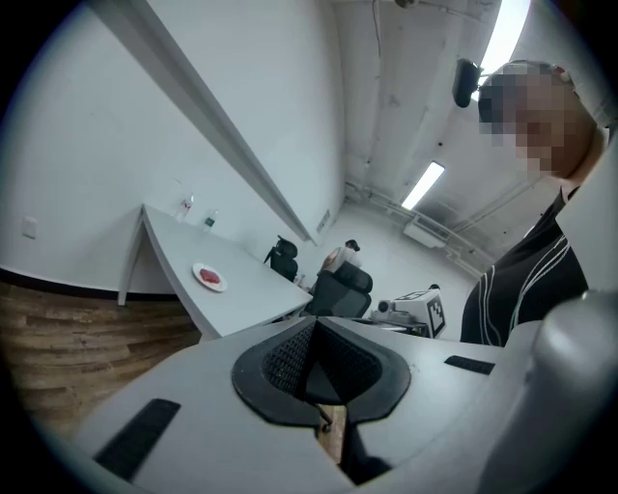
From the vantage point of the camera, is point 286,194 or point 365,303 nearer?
point 365,303

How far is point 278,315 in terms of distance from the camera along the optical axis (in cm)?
55.3

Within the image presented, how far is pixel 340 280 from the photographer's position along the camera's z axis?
3.841 feet

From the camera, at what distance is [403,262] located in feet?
11.51

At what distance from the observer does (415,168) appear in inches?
84.47

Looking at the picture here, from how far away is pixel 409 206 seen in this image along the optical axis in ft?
8.13

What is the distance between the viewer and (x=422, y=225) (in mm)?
2937

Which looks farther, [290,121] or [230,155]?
[290,121]

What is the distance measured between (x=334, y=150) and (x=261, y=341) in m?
2.63

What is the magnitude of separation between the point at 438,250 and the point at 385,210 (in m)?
1.90

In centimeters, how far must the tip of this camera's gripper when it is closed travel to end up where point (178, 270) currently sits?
51.5

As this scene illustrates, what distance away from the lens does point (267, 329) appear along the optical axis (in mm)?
82

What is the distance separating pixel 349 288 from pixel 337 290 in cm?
10.8

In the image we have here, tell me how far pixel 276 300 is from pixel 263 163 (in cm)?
112.6

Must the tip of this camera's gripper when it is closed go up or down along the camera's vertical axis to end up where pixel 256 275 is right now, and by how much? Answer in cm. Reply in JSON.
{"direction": "down", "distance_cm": 12.7}

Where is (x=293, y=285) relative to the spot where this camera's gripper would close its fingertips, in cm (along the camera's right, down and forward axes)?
(-16.9, 27.4, 110.9)

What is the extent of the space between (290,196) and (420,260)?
3.73 meters

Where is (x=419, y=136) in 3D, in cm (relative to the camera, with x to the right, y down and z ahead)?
(161.8, -166.7, 158.3)

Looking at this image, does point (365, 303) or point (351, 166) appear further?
point (351, 166)

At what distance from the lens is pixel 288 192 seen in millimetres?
1687

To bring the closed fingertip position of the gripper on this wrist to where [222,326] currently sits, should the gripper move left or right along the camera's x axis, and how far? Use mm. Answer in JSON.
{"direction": "left", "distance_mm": 227}

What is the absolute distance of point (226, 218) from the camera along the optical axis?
1274 mm

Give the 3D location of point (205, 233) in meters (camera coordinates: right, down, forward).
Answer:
(-0.856, -0.105, 1.019)

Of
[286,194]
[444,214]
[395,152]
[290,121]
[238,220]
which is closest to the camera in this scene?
[290,121]

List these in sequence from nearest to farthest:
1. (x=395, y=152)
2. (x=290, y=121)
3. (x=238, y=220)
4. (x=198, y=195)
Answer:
(x=198, y=195) < (x=290, y=121) < (x=238, y=220) < (x=395, y=152)

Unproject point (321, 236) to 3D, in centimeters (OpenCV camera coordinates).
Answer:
(23.8, -26.5, 377.7)

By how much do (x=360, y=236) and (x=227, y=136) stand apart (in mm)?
3669
